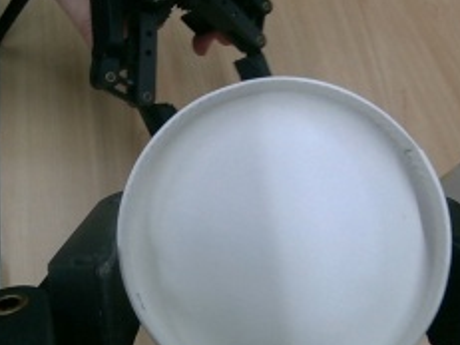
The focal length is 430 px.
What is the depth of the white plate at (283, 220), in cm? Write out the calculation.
True size ≈ 5.7 cm
Opposite edges: (118, 241), (449, 241)
Apparent size = 449 − 118 = 331 px
Distance = focal length × true size ÷ apparent size = 430 × 5.7 ÷ 331 = 7.4 cm
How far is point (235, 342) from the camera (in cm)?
7.6
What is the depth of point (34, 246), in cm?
33.6
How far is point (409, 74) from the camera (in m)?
0.37
